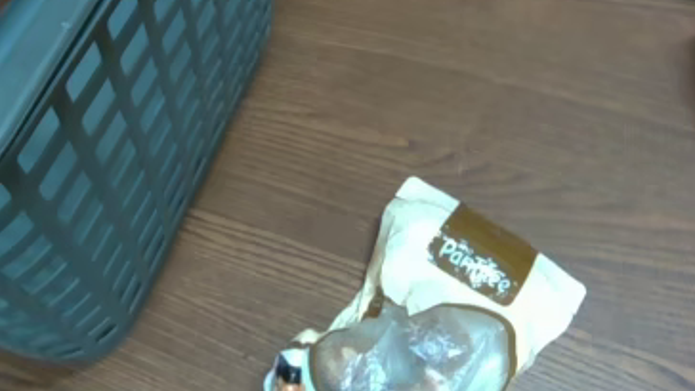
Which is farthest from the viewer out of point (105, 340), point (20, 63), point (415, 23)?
point (415, 23)

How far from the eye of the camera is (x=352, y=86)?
0.56m

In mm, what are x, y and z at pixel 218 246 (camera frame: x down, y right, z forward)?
(40, -99, 472)

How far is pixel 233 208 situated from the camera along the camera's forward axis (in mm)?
489

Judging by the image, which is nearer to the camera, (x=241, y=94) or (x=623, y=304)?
(x=623, y=304)

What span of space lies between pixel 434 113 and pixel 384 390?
0.26m

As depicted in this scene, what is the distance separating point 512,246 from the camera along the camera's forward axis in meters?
0.46

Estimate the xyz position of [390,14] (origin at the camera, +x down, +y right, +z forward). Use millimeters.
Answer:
(-173, 40, 603)

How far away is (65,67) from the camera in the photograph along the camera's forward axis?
0.739 ft

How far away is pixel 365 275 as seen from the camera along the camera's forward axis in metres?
0.46

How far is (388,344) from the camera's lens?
0.40 metres

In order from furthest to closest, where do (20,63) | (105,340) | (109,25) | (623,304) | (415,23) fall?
(415,23) → (623,304) → (105,340) → (109,25) → (20,63)

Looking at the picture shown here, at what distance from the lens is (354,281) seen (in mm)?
460

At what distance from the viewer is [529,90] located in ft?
1.83

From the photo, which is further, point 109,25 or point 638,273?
point 638,273

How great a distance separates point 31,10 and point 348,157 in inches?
12.99

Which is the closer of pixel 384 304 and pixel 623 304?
pixel 384 304

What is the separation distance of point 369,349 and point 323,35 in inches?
12.46

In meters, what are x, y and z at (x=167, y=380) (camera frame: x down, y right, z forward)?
(0.128, -0.125, 0.418)

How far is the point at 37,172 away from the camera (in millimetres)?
236

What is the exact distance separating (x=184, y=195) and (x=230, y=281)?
78mm

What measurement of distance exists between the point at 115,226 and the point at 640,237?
1.265ft

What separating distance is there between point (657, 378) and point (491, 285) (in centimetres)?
13.1
